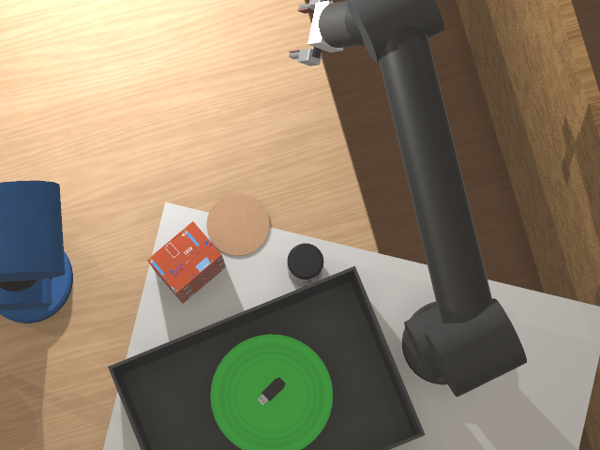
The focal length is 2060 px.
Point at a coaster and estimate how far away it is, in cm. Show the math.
Pixel: (237, 224)
Endpoints: (206, 224), (268, 224)
Apparent size = 268 - 206 = 62 px
Actual size: about 9.4 cm
Depth = focal length * actual size / apparent size = 2060 * 9.4 / 62 = 312.3 cm
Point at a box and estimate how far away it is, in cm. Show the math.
Pixel: (187, 262)
Endpoints: (164, 282), (210, 243)
Apparent size = sqrt((210 - 164)^2 + (282 - 243)^2) = 60 px
Actual size: about 8.7 cm
Depth = focal length * actual size / apparent size = 2060 * 8.7 / 60 = 298.7 cm
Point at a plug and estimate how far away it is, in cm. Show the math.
Pixel: (271, 391)
Endpoints: (260, 402), (282, 380)
Apparent size = sqrt((282 - 260)^2 + (402 - 380)^2) = 31 px
Actual size: about 4.6 cm
Depth = focal length * actual size / apparent size = 2060 * 4.6 / 31 = 305.7 cm
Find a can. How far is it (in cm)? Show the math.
Pixel: (305, 264)
Endpoints: (287, 265), (322, 265)
Apparent size = 322 - 287 = 35 px
Actual size: about 5.2 cm
Depth = focal length * actual size / apparent size = 2060 * 5.2 / 35 = 306.1 cm
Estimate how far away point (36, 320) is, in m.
3.067
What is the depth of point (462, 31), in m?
4.036
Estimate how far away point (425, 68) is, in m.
2.767
